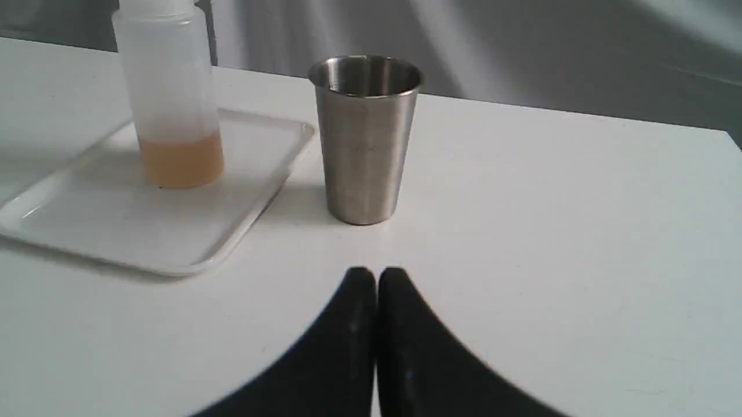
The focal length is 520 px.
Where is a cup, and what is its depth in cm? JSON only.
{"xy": [363, 138], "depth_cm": 41.1}
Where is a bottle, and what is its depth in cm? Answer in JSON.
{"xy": [171, 98], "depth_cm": 43.2}
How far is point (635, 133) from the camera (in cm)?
67.4
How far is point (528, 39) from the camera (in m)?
1.232
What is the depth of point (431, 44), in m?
1.289
